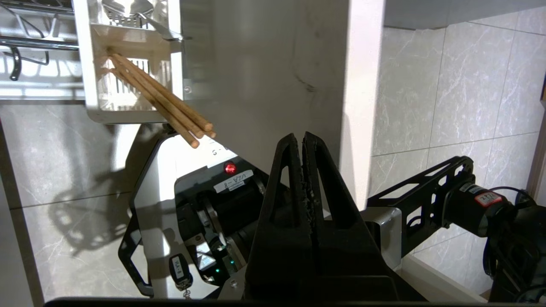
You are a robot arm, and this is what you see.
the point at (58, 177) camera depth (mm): 746
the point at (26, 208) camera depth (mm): 732
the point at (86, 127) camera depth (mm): 738
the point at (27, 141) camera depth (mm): 685
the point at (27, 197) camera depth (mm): 725
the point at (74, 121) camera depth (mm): 720
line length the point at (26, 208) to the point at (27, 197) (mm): 33
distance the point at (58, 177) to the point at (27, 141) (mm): 115
